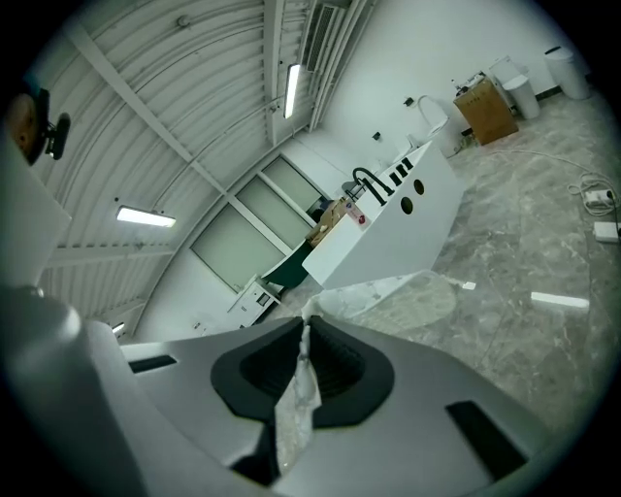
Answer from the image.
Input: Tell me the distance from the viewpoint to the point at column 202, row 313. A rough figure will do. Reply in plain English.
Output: Close to 11 feet.
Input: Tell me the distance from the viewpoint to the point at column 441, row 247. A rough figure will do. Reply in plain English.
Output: Close to 3 feet.
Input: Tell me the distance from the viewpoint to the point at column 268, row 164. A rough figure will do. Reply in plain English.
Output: Close to 12 feet.
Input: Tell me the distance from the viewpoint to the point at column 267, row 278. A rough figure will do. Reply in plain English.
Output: Close to 10 feet.
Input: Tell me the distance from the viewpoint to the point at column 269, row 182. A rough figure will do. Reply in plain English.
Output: Close to 12 feet.
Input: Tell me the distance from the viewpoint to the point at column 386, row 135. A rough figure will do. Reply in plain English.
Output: Close to 9 feet.
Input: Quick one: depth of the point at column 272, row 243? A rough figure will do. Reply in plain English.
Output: Roughly 12 feet from the viewpoint.
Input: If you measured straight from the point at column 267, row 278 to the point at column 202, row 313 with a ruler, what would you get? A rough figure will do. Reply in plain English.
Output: Approximately 8 feet.
